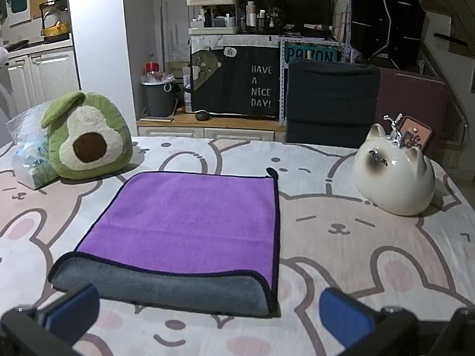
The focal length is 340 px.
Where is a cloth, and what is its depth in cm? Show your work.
Location: (188, 247)
Edges: (84, 237), (278, 247)
Span in the image = √((278 − 84)² + (247 − 237)²) = 194 px
Actual span ≈ 29.5 cm
Depth = focal length × actual span / span in the image = 340 × 29.5 / 194 = 51.7 cm
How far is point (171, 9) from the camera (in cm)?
229.9
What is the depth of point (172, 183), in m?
0.639
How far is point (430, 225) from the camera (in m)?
0.503
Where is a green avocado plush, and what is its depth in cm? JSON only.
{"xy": [89, 135], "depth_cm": 64.2}
